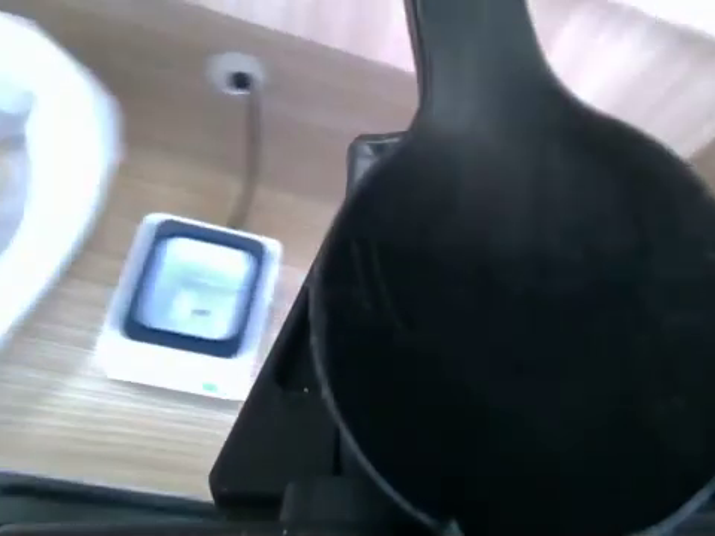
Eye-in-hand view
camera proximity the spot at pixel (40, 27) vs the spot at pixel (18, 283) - the spot at pixel (18, 283)
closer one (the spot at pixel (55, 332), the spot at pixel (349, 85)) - the spot at pixel (55, 332)
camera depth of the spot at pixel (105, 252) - 16.5 in
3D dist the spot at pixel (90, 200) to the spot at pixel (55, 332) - 4.2 in
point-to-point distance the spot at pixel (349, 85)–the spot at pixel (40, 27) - 12.4 in
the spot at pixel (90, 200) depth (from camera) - 14.9 in
